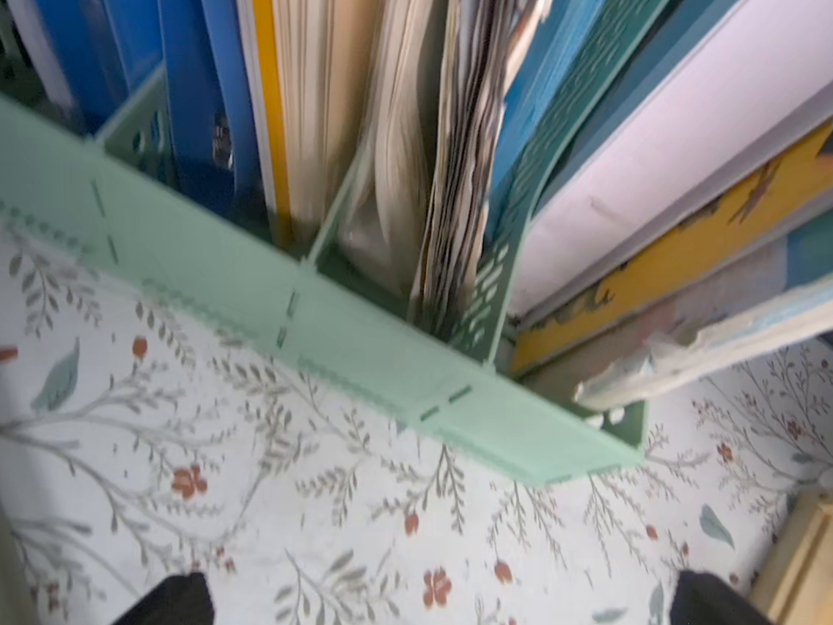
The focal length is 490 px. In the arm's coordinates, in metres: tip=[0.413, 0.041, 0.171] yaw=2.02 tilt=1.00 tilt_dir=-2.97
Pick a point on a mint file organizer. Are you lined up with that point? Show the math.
Mint file organizer: pixel (86, 192)
Spot straight below the gripper: (296, 593)
Offset right in the picture ~ -0.105 m
Offset up in the picture ~ 0.124 m
Picture right, in the arm's axes = (cos(yaw), sin(yaw)) = (cos(2.02), sin(2.02)) = (-0.434, 0.901)
Picture up, in the arm's axes = (-sin(yaw), cos(yaw)) = (-0.901, -0.434)
Move = offset right * picture right + offset up * picture up = -0.105 * (-0.434, 0.901) + 0.124 * (-0.901, -0.434) = (-0.066, -0.148) m
Target = tip + move = (0.413, 0.041) + (-0.066, -0.148) = (0.347, -0.107) m
Distance to move = sqrt((-0.066)**2 + (-0.148)**2) = 0.162 m
Lined up (within 0.02 m)? 0.162 >= 0.02, so no
